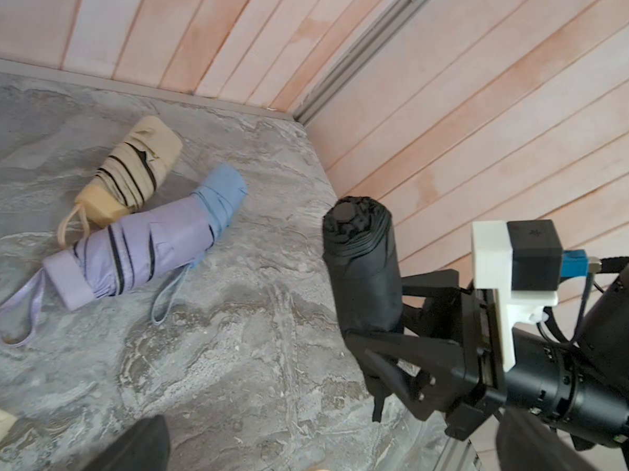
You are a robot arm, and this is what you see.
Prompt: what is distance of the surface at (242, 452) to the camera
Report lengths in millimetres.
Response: 406

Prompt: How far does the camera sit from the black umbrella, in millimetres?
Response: 225

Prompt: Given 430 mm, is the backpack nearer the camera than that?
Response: No backpack in this image

